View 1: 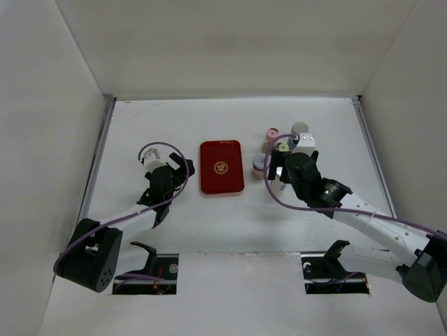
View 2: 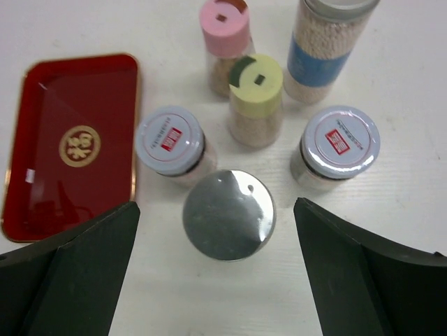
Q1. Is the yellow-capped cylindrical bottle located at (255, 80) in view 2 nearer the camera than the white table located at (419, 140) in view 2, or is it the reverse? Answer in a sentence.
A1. In the comparison between the yellow-capped cylindrical bottle located at (255, 80) in view 2 and the white table located at (419, 140) in view 2, the closer to the camera is the yellow-capped cylindrical bottle.

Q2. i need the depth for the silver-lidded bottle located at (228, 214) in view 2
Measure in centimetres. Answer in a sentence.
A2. Seen from the camera, the silver-lidded bottle located at (228, 214) in view 2 lies at a depth of 16.6 centimeters.

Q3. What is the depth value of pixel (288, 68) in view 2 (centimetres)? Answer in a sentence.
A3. The distance between the lens and pixel (288, 68) in view 2 is 30.5 centimeters.

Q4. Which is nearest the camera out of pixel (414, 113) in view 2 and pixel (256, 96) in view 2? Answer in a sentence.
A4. When pixel (414, 113) in view 2 and pixel (256, 96) in view 2 are compared by distance to the camera, the closer is pixel (256, 96) in view 2.

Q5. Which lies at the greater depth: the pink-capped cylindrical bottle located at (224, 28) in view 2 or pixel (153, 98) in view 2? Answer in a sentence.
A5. Of the pink-capped cylindrical bottle located at (224, 28) in view 2 and pixel (153, 98) in view 2, the one sitting further away is pixel (153, 98) in view 2.

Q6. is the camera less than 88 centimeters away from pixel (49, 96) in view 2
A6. yes

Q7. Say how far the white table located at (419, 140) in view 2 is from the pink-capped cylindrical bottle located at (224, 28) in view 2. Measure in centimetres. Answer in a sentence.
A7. The estimated distance from the pink-capped cylindrical bottle located at (224, 28) in view 2 to the white table located at (419, 140) in view 2 is 25.0 centimeters.

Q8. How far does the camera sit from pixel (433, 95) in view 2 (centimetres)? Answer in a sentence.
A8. The depth at pixel (433, 95) in view 2 is 31.9 centimeters.

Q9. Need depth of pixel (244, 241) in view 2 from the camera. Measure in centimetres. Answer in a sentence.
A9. Along the camera's viewing axis, pixel (244, 241) in view 2 is 16.3 centimeters out.

